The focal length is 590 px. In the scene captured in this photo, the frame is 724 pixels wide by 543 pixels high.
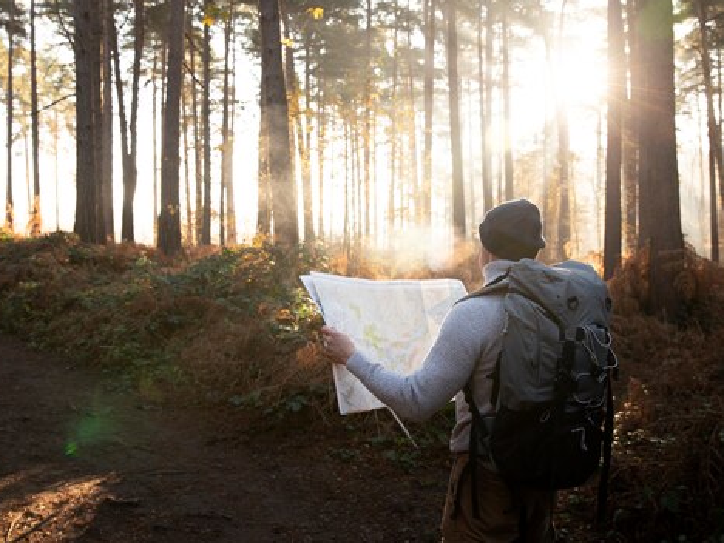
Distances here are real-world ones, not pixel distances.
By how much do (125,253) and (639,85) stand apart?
35.6 ft

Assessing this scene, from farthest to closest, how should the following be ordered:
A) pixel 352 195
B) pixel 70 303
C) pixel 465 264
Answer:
pixel 352 195
pixel 465 264
pixel 70 303

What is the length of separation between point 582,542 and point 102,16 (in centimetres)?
1940

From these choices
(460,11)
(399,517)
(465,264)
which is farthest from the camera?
(460,11)

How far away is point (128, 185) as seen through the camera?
20738 millimetres

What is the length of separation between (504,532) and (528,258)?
111 centimetres

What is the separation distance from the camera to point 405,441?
19.7 feet

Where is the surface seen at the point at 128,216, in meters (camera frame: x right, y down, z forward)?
(-7.80, -1.83, 19.39)

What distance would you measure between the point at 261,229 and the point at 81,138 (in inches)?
215

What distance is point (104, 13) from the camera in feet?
59.1

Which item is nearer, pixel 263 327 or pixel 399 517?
pixel 399 517

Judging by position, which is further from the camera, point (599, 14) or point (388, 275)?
point (599, 14)

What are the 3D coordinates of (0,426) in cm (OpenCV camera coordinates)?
(-363, 156, 582)

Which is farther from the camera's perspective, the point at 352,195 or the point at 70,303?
the point at 352,195

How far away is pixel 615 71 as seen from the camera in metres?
15.4

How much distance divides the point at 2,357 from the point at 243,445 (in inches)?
178

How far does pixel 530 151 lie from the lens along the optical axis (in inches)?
1886

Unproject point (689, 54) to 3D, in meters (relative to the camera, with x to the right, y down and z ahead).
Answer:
(15.35, -10.21, 28.30)

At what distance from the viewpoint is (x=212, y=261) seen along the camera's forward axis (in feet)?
33.2

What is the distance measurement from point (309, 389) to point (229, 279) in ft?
11.2

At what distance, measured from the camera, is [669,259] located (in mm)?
9860

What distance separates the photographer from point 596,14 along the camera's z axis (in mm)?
26448

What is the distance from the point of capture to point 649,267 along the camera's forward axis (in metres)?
10.1
